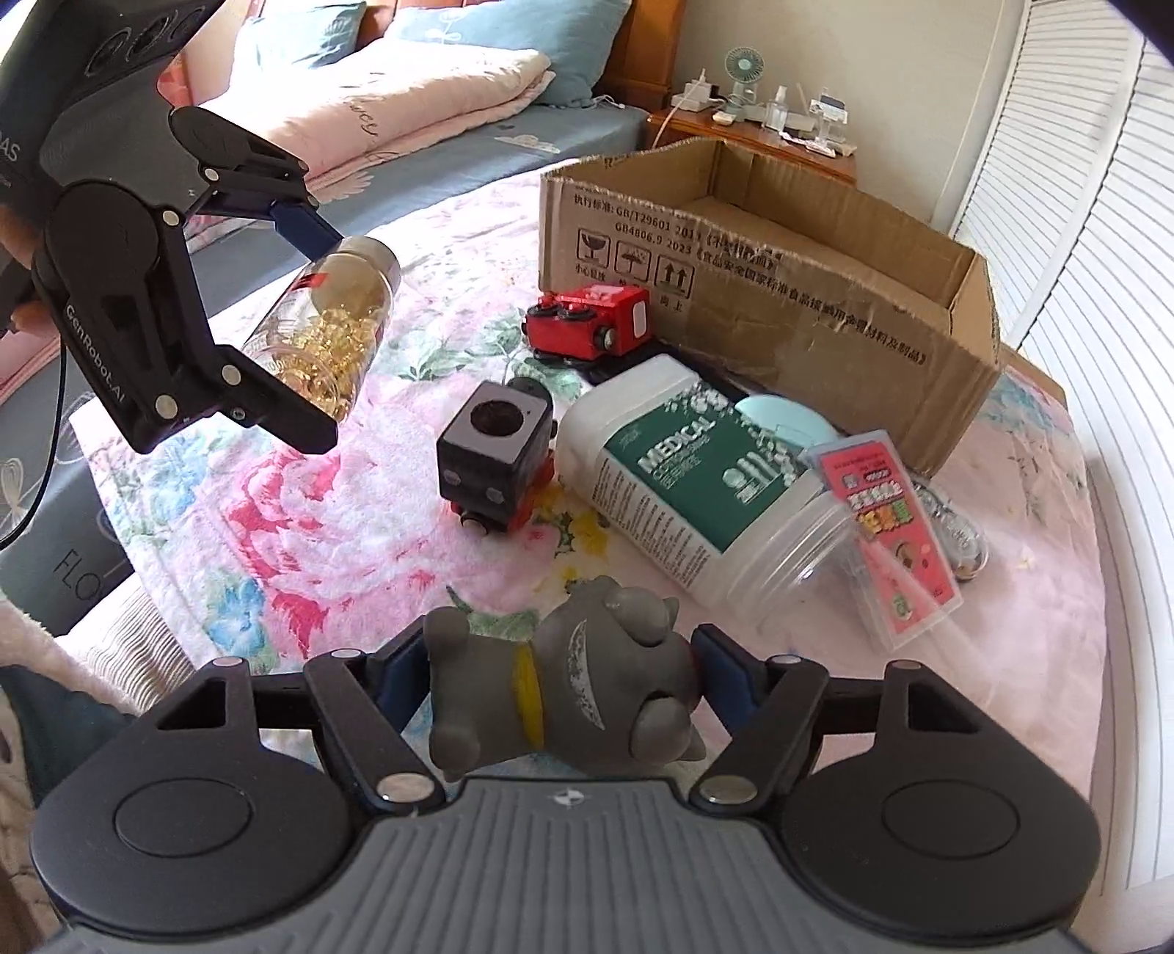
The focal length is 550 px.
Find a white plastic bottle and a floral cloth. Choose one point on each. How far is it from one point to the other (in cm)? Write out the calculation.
White plastic bottle: pixel (719, 501), depth ~ 17.1 cm
Floral cloth: pixel (266, 555), depth ~ 18.9 cm
Gap across the image ~ 16.6 cm
Depth gap = 18.9 - 17.1 = 1.8 cm
Straight-line distance = sqrt(gap across the image**2 + depth gap**2) = sqrt(16.6**2 + 1.8**2) = 16.7 cm
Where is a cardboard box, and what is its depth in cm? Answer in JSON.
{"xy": [772, 269], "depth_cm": 22.0}
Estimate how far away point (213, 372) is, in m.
0.129
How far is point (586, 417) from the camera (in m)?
0.190
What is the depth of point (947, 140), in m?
0.944
